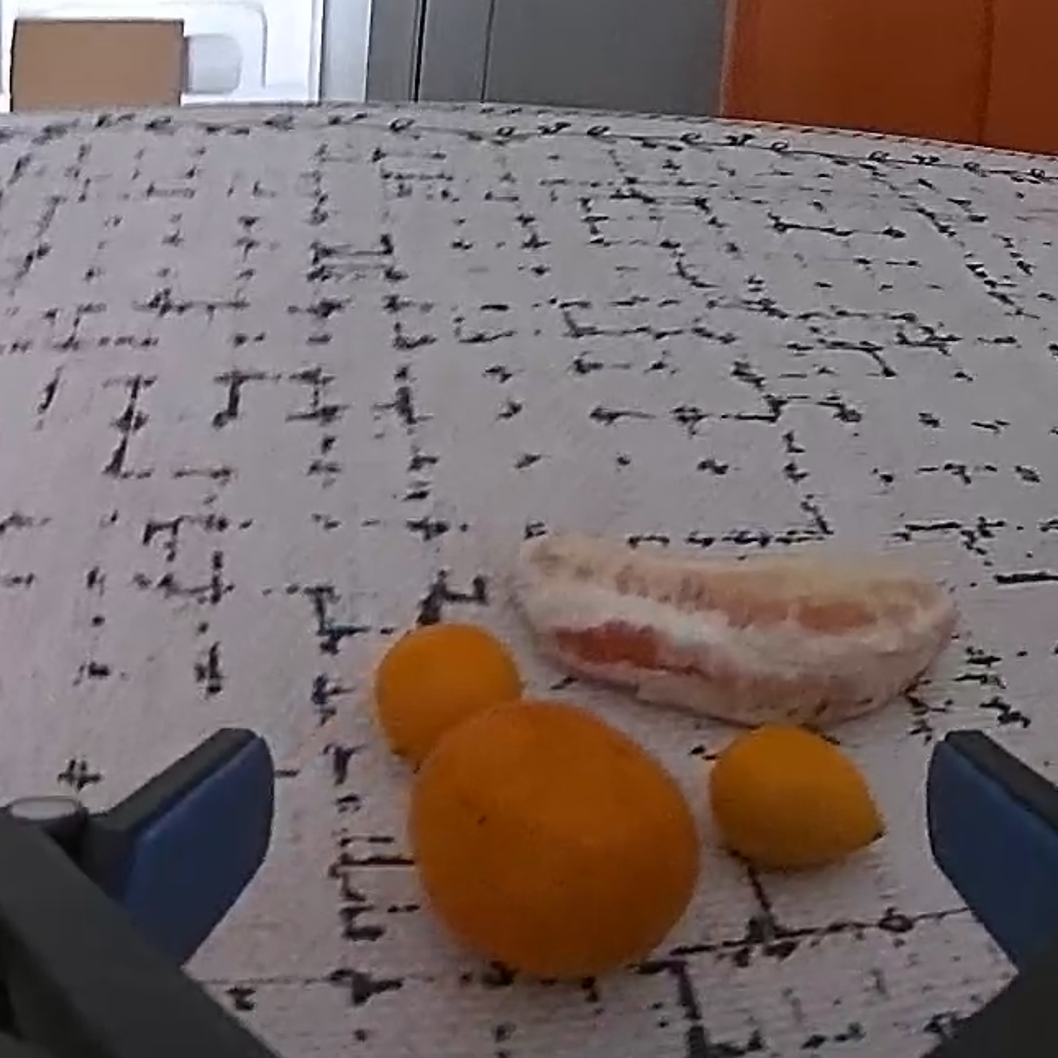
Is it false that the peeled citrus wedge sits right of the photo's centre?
no
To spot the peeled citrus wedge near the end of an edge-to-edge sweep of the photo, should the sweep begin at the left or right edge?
left
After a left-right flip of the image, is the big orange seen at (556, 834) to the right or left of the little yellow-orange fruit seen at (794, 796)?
right
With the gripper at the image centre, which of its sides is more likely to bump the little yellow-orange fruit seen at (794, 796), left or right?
right
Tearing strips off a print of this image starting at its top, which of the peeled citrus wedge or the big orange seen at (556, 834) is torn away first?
the peeled citrus wedge
